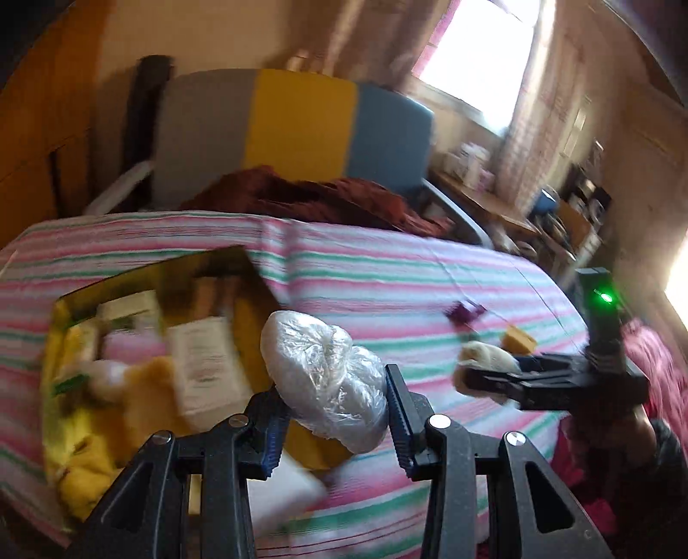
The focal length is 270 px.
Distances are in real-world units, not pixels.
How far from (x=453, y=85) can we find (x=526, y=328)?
1.400 m

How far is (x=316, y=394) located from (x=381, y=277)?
0.357m

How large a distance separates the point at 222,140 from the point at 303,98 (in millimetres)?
328

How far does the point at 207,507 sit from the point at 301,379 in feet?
0.179

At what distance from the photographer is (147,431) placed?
14.0 cm

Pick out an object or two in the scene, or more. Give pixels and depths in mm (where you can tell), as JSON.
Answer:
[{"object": "rust-red blanket", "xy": [310, 193], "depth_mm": 602}, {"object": "gold-lined box", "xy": [150, 275], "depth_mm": 265}, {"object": "cluttered desk", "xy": [486, 197]}]

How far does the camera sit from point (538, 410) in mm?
137

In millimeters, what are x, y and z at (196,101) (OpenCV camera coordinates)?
(-510, -715, 647)

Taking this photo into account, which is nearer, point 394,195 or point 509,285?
point 509,285

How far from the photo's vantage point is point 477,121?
1151 millimetres

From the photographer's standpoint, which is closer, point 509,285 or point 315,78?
point 509,285

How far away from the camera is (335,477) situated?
0.194m

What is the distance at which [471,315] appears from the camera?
14.70 inches

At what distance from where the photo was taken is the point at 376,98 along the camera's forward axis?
80.4 cm

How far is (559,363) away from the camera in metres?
0.190

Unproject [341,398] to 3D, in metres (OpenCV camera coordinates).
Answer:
(0.001, 0.036, 0.093)

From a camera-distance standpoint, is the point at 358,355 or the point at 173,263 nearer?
the point at 358,355

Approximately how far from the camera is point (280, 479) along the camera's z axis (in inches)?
5.16
